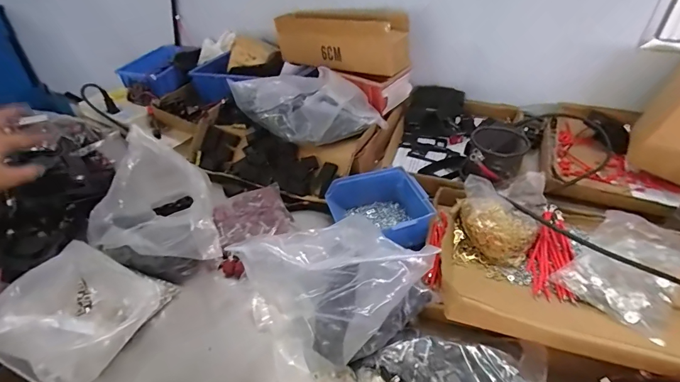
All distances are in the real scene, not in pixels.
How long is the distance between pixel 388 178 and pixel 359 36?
310 millimetres

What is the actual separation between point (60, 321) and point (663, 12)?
37.67 inches

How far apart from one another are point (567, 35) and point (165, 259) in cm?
102.2

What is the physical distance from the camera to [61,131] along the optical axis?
699 millimetres

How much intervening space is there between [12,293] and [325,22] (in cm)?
66.3

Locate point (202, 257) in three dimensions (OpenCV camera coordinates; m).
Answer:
(-0.182, 0.089, 0.497)

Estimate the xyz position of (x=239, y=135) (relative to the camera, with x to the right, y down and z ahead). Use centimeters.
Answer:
(-19.6, -10.9, 73.4)

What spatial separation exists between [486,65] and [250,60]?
2.029ft

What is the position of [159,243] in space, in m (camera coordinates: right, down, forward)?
(-0.236, 0.068, 0.489)

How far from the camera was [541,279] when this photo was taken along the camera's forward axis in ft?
1.60

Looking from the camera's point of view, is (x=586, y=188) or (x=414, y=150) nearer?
(x=586, y=188)

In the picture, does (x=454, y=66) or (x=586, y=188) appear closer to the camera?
(x=586, y=188)

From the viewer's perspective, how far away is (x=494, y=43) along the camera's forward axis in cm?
99.1

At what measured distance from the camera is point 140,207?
20.23 inches

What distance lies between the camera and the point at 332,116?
61.6 cm

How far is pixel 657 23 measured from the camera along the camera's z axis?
63.3cm

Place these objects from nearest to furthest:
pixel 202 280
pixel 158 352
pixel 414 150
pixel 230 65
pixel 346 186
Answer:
pixel 158 352
pixel 202 280
pixel 346 186
pixel 414 150
pixel 230 65

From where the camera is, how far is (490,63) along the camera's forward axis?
39.54 inches

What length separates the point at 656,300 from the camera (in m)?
0.45

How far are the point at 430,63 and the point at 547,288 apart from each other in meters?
0.71

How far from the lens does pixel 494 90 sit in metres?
1.02

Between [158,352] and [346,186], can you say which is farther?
[346,186]

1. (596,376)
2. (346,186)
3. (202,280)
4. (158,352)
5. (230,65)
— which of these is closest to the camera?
(596,376)
